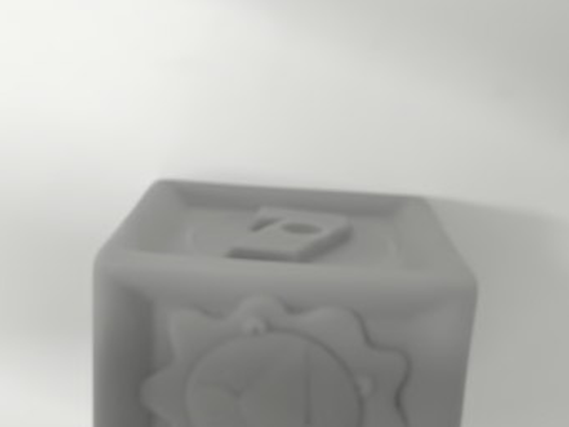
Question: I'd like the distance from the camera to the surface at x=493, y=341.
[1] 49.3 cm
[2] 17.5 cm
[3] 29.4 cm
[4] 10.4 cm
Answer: [2] 17.5 cm

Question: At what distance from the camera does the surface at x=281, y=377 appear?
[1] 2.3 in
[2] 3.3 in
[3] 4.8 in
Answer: [3] 4.8 in

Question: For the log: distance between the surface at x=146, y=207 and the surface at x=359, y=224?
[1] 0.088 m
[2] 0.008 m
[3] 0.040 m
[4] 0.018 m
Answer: [3] 0.040 m

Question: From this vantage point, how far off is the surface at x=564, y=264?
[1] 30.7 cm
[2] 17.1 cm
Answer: [2] 17.1 cm

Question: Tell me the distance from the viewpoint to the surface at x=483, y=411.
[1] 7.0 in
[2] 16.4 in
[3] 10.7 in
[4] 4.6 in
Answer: [1] 7.0 in

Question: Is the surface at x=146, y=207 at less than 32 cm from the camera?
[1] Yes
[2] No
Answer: [1] Yes

